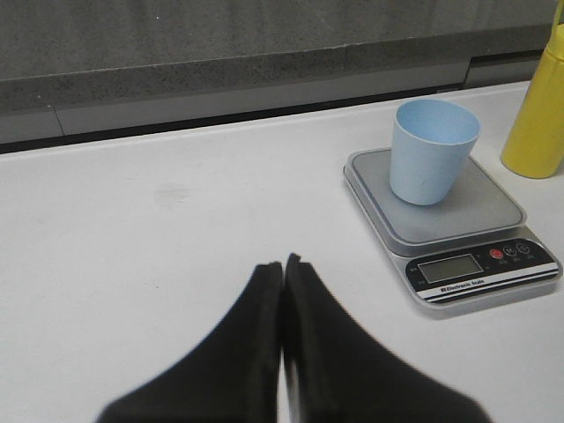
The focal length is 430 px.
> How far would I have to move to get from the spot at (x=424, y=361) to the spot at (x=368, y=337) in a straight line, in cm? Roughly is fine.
30 centimetres.
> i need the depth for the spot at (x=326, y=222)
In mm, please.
461 millimetres.
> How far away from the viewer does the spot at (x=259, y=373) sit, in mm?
68 millimetres.
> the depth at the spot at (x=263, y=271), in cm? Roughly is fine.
12 centimetres.
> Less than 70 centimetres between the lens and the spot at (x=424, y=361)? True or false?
True.
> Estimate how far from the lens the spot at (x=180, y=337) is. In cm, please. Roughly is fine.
36 centimetres.
